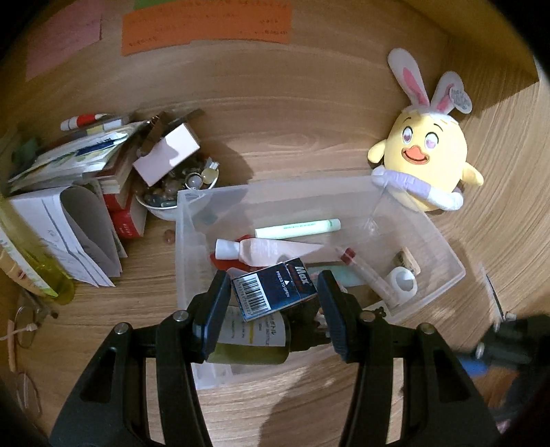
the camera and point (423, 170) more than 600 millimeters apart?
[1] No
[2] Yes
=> 1
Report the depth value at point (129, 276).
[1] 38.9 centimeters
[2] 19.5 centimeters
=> 2
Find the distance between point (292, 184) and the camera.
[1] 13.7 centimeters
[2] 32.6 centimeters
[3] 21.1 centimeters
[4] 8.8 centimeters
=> 3
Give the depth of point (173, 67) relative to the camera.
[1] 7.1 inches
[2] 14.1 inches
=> 1
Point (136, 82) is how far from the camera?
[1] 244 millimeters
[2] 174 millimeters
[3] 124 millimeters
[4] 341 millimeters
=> 2
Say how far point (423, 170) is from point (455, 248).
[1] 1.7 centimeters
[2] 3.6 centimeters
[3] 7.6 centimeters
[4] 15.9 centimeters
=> 4
